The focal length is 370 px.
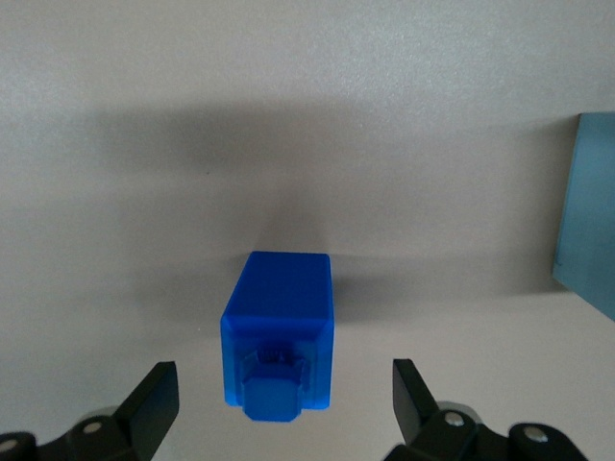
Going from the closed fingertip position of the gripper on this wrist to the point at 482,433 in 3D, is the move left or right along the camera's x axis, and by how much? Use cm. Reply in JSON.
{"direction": "right", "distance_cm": 5.4}

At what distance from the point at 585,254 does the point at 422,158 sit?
0.092 metres

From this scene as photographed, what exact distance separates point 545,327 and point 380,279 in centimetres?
10.8

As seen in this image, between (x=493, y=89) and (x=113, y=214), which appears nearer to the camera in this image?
(x=493, y=89)

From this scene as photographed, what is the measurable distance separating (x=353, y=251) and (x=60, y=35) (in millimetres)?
181

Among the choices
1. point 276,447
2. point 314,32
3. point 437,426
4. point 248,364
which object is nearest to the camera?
point 437,426

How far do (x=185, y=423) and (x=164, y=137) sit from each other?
191 mm

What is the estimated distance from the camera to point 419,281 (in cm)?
21.5

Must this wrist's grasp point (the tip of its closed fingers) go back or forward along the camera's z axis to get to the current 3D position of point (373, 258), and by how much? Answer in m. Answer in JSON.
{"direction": "forward", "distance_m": 0.056}

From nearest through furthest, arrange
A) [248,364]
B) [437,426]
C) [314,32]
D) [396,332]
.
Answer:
[437,426], [248,364], [314,32], [396,332]

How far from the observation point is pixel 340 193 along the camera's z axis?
0.652ft

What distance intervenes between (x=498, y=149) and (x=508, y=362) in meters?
0.136

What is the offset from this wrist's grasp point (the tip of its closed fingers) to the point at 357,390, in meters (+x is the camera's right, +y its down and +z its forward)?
(0.040, 0.051, 0.087)

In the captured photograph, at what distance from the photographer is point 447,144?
0.190 meters

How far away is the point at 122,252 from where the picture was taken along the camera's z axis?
0.694ft

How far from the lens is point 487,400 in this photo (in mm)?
243

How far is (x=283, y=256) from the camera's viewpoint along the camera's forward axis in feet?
0.675

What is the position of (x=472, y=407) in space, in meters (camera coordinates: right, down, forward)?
(0.107, 0.118, 0.245)

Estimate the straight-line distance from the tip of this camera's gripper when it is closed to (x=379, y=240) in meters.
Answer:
0.085

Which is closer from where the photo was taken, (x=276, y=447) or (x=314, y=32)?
(x=314, y=32)

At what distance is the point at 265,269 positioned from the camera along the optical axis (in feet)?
0.618

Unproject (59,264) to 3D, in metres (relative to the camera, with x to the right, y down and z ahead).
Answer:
(-0.148, 0.020, 0.215)

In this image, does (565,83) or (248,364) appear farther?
(565,83)

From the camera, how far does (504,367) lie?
0.768ft

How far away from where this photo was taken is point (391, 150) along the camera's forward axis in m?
0.191

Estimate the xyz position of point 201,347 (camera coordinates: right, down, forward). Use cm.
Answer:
(-6.9, 7.3, 23.2)

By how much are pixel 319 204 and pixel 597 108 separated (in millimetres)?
147
